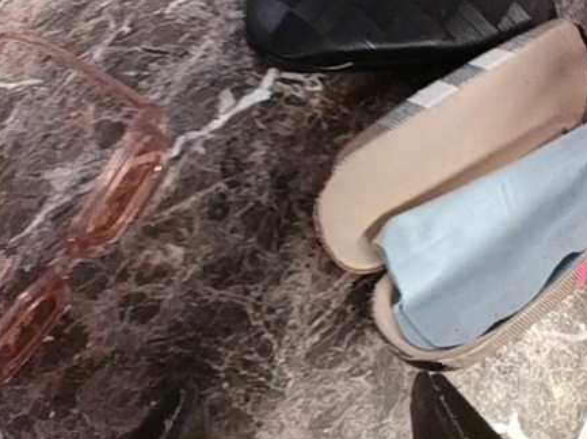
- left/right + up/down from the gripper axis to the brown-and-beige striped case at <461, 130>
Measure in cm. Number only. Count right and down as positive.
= [6.1, -2.2]
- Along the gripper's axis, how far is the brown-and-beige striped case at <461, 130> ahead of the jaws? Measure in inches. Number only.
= 4.1
